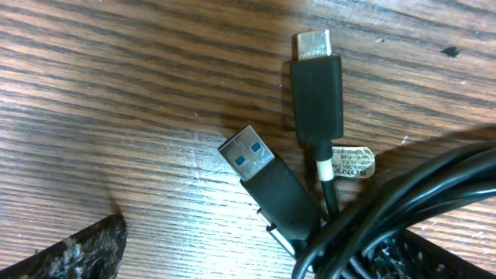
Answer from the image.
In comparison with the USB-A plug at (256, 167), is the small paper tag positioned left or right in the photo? right
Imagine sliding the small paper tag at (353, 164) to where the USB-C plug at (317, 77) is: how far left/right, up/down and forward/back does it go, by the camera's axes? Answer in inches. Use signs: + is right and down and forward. [-0.6, -1.0, -0.6]
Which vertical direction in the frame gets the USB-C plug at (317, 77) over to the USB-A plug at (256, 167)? down
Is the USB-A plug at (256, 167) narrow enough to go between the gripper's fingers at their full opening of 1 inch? Yes.
